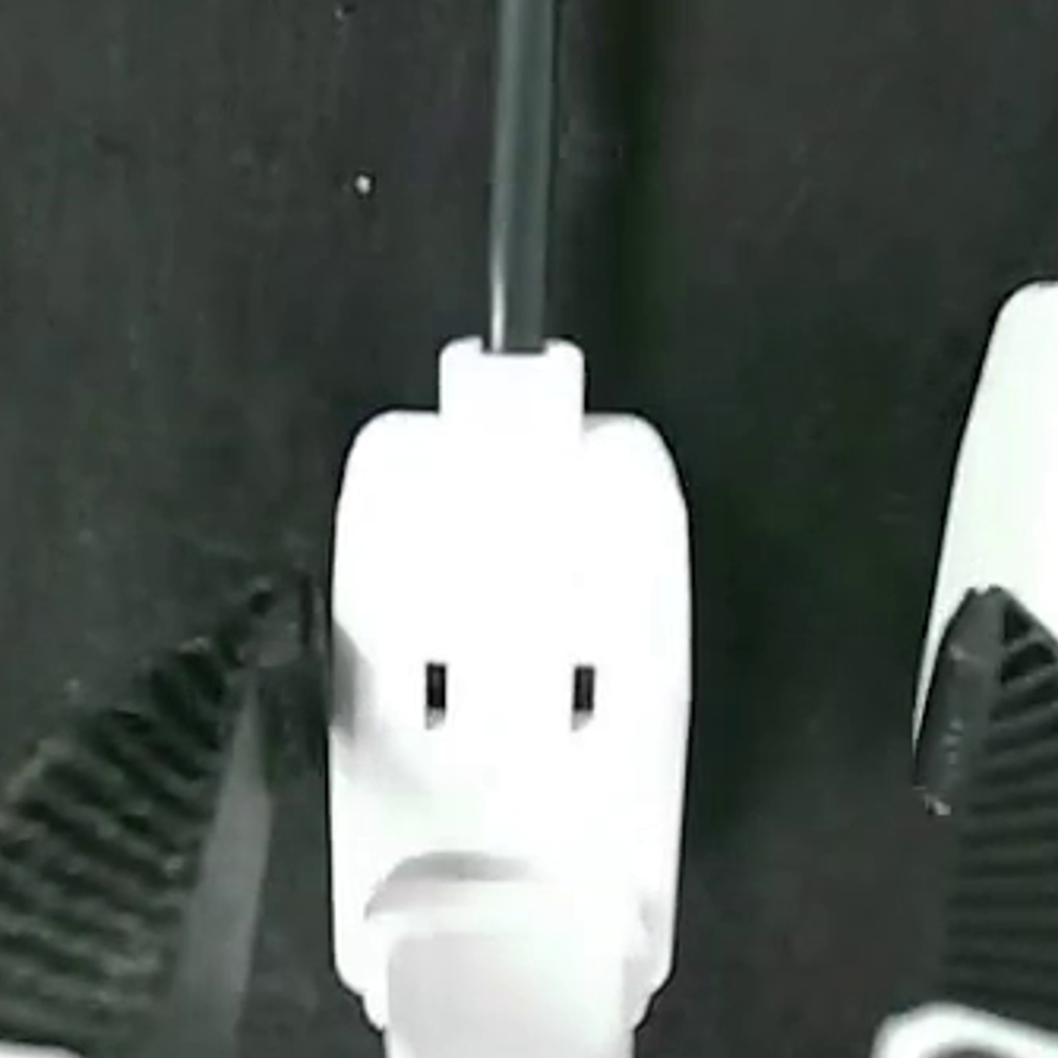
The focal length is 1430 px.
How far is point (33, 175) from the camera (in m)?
0.130
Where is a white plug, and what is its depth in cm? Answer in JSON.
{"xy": [516, 595], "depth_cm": 10.9}
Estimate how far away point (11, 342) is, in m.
0.133
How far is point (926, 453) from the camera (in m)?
0.133
